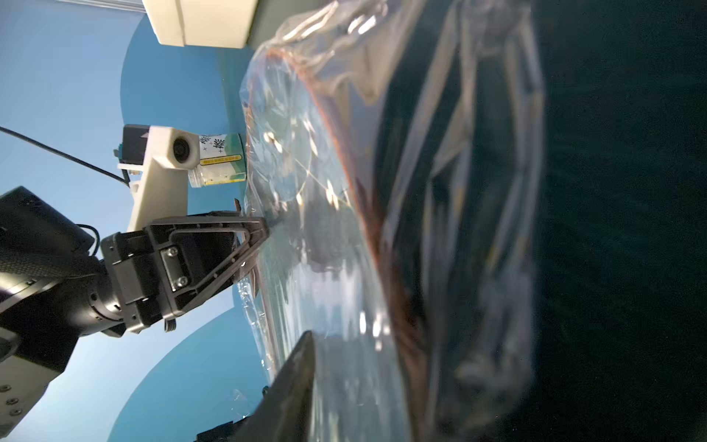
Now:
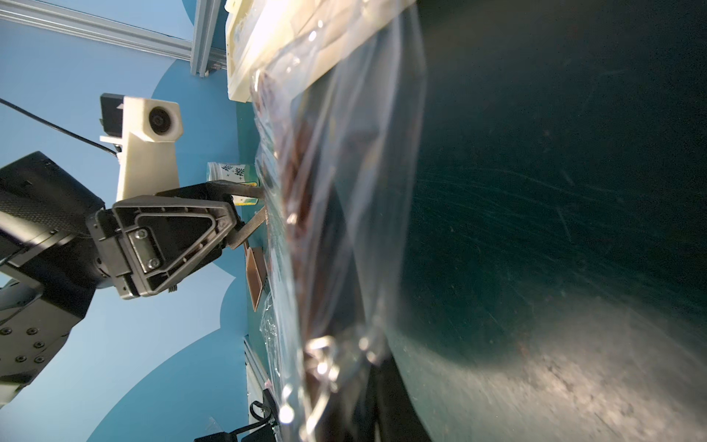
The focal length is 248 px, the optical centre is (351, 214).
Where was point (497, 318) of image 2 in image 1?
out of view
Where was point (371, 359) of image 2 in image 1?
moved
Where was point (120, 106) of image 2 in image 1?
moved
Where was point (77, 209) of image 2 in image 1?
moved
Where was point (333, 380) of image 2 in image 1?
moved
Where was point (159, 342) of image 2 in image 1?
hidden
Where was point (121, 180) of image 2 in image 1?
moved
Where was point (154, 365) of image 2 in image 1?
[170, 343]
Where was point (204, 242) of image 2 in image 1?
moved
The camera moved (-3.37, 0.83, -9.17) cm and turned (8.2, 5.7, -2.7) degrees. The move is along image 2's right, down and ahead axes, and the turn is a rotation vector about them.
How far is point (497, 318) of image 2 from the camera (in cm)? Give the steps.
In image 1: out of view, so can't triangulate
Depth ≈ 13.5 cm
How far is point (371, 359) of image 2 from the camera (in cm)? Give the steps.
In image 1: it moved, so can't triangulate
Depth ≈ 7.6 cm
